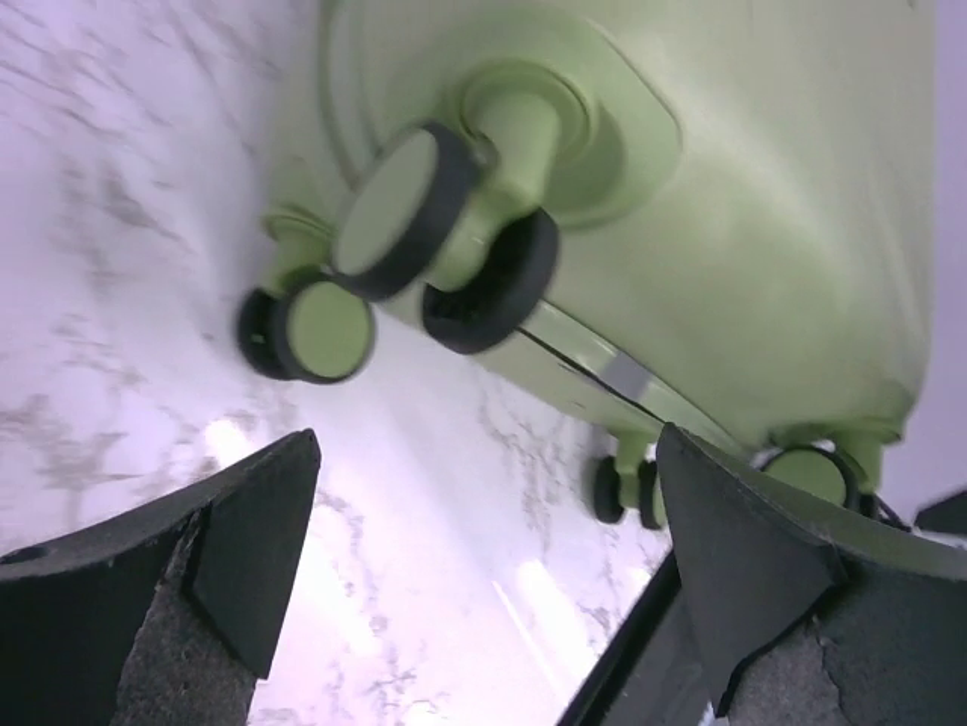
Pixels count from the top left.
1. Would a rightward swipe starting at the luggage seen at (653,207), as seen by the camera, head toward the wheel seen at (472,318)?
no
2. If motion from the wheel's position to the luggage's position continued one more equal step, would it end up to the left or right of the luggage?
right
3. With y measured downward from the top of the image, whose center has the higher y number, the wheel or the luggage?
the wheel
